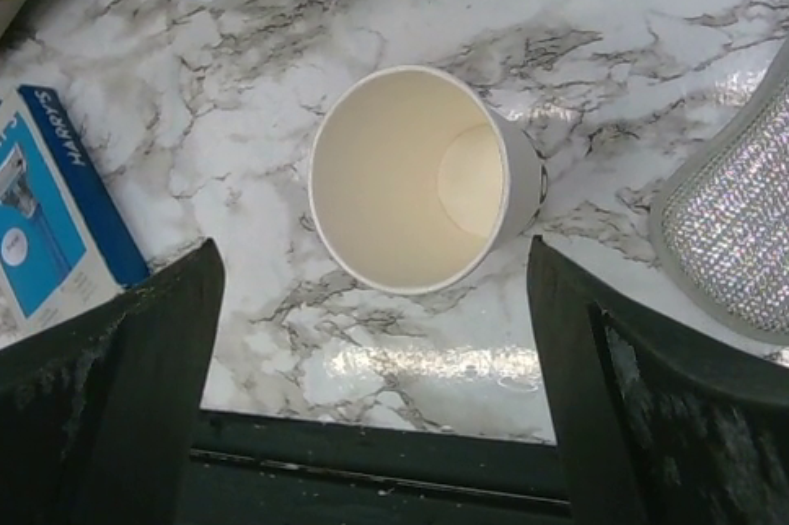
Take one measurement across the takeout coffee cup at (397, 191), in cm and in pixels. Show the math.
Actual size ≈ 8.8 cm
Edges: (328, 249), (495, 111)
Apparent size = √((495 − 328)² + (249 − 111)²) = 217 px
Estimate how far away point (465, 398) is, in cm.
35.3
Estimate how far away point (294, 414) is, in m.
0.405
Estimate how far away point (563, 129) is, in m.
0.330
